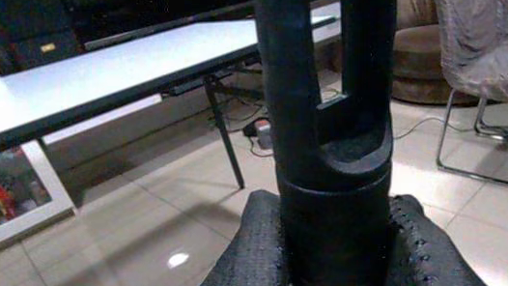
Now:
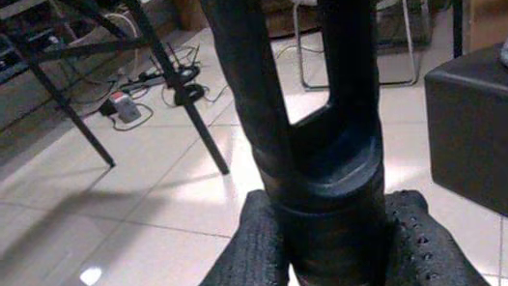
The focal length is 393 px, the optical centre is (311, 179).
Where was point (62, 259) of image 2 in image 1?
[181, 262]
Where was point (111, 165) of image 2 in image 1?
[241, 187]
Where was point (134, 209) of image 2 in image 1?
hidden
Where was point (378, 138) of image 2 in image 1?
on the gripper
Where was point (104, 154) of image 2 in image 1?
[238, 174]
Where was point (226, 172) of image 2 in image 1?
hidden
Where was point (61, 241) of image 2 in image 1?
[184, 244]
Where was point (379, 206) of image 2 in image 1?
on the gripper
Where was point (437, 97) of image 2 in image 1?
out of view
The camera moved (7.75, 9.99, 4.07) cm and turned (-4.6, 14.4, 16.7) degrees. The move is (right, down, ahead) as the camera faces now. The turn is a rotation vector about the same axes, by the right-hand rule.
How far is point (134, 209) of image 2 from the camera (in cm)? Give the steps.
In image 1: hidden, so can't triangulate
Depth ≈ 123.4 cm
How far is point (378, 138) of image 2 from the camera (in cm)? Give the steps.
In image 1: it moves with the camera, so can't triangulate
Depth ≈ 7.2 cm
